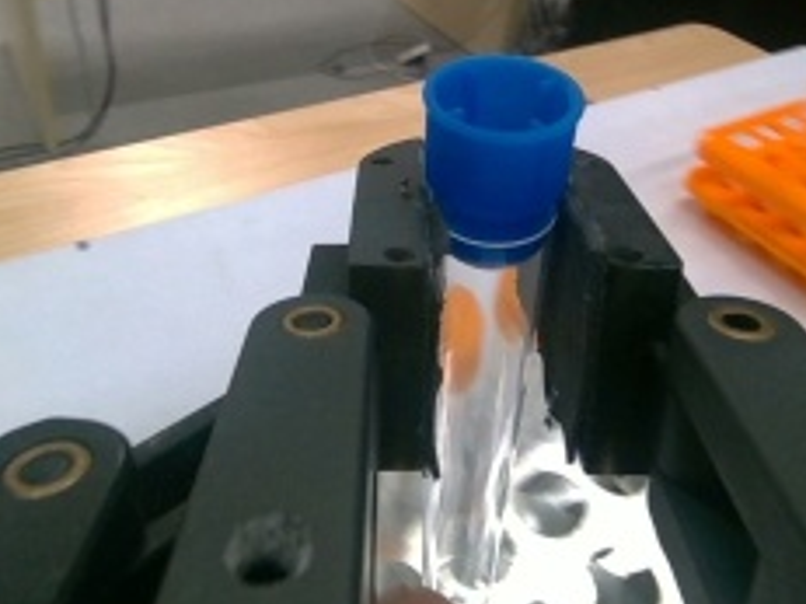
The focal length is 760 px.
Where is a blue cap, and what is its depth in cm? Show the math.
Location: (507, 102)
Edges: (504, 57), (504, 263)
Size in the image = 263 - 57 = 206 px
Physical size ≈ 2.6 cm
Distance = focal length · physical size / size in the image = 760 · 2.6 / 206 = 9.6 cm
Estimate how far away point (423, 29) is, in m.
2.316
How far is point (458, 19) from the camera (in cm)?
220.3
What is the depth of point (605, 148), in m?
0.468
